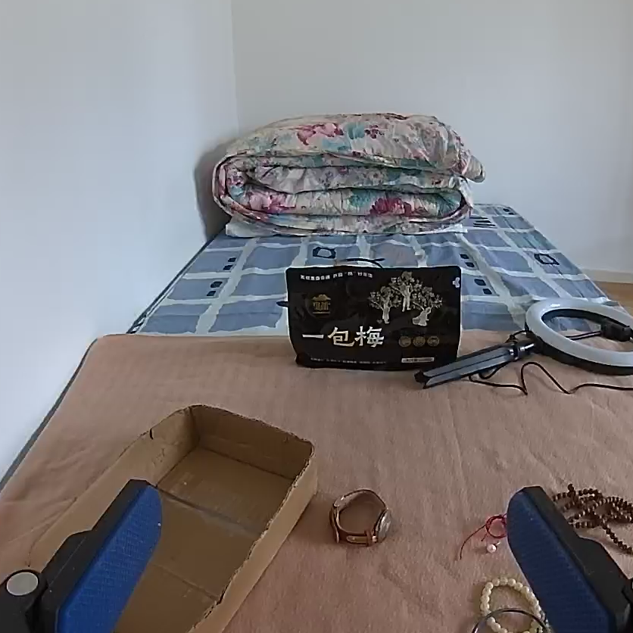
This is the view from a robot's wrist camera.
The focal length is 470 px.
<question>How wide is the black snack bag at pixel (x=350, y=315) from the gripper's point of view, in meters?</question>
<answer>Approximately 0.143 meters</answer>
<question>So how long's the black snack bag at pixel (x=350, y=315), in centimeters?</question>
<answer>Approximately 23.4 centimeters</answer>
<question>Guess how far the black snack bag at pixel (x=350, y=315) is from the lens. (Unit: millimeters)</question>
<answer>Approximately 633 millimeters</answer>
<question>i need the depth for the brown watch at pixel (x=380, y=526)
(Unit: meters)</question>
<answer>Approximately 0.411 meters</answer>
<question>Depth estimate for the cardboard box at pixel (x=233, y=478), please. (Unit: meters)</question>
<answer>Approximately 0.481 meters</answer>
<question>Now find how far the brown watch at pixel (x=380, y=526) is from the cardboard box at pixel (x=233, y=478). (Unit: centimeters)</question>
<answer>Approximately 16.7 centimeters</answer>
